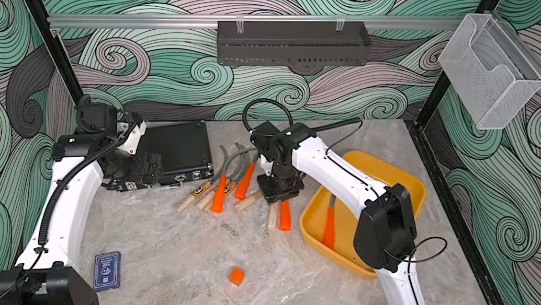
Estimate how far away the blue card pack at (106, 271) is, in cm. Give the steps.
Physical size ≈ 10.0 cm
Edges: (106, 251), (106, 291)
Size in pixels = 291 - 251 = 40 px
Focal length ≈ 350 px
Distance = focal length * physical size / size in pixels = 350 * 10.0 / 40 = 87.5 cm
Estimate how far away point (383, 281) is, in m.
0.616
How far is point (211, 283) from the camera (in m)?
0.873
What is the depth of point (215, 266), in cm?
90.3
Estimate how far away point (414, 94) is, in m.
1.191
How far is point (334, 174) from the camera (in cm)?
61.5
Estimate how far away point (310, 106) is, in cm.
123.8
